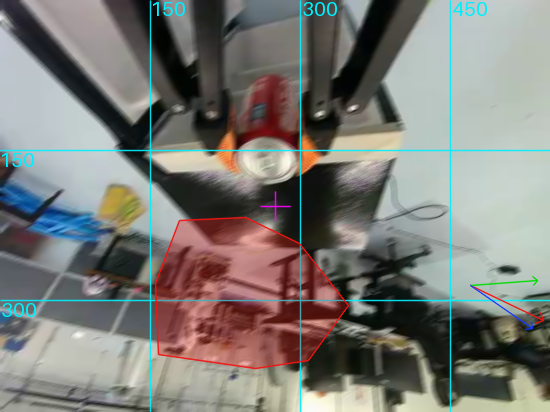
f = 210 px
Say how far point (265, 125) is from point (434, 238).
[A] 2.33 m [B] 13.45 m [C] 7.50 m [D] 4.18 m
A
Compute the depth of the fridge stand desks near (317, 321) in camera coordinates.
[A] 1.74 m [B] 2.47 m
A
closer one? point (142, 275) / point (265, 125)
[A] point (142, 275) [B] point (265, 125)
B
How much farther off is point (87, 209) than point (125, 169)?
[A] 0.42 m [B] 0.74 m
B
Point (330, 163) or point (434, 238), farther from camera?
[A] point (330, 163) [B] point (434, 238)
B
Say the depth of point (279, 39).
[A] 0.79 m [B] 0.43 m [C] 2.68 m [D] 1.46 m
A
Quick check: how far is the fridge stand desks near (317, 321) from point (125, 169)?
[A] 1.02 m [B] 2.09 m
B
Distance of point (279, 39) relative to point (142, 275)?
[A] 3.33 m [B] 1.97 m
A
